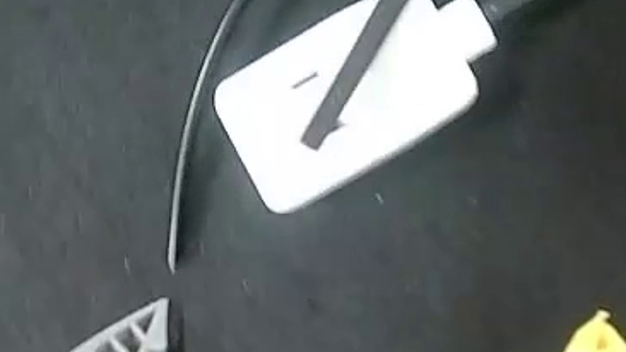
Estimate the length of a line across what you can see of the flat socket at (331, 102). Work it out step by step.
Physical size ~ 5.5 cm
Edges: (238, 155), (485, 17)
Apparent size = sqrt((485 - 238)**2 + (155 - 17)**2) = 283 px
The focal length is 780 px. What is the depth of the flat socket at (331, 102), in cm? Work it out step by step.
Depth = focal length * physical size / apparent size = 780 * 5.5 / 283 = 15.2 cm
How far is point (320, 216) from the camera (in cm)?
17.8
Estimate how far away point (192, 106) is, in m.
0.183
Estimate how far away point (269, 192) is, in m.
0.162
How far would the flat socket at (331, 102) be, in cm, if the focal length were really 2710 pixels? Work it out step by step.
Depth = focal length * physical size / apparent size = 2710 * 5.5 / 283 = 52.7 cm
